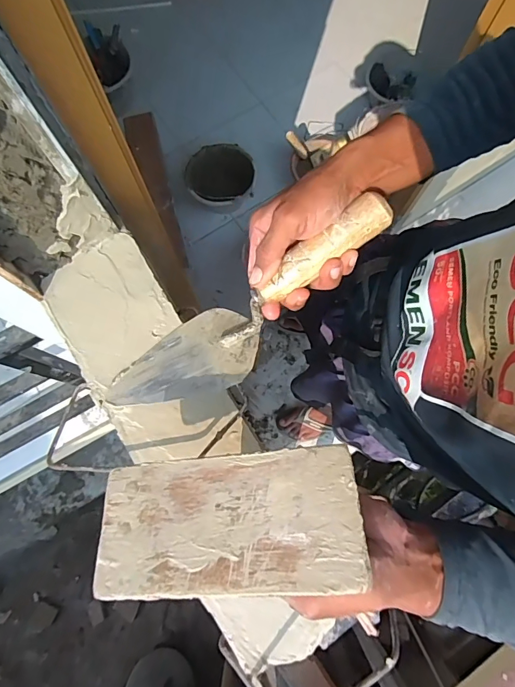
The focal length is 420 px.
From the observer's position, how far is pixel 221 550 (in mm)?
280

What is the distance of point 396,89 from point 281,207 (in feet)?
5.302

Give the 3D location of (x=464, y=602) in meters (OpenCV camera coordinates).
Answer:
(0.143, 0.178, 0.308)

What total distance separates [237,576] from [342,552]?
0.217 feet

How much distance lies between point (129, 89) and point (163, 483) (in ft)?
5.922

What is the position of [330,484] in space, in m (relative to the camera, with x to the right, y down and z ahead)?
(0.048, 0.092, 0.284)

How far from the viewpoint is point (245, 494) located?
29.3 cm

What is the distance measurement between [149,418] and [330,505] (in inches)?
8.36

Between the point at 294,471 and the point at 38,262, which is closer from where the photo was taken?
the point at 294,471

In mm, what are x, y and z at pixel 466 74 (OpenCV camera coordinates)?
(179, -231, 341)

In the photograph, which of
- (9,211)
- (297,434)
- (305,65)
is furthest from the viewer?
(305,65)

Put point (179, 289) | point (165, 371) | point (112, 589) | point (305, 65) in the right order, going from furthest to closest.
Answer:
point (305, 65) > point (179, 289) > point (165, 371) > point (112, 589)

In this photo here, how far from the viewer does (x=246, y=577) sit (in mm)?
271

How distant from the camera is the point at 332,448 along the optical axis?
295 mm

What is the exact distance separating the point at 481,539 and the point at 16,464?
1622mm

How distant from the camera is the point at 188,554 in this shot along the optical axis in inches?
11.14

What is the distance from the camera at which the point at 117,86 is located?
1.576m

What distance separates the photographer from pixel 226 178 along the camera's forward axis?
1502 millimetres

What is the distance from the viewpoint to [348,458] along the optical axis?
0.949 ft

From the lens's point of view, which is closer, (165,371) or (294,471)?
(294,471)

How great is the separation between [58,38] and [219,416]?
0.355 meters

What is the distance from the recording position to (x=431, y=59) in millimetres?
1561

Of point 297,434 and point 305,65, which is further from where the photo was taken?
point 305,65
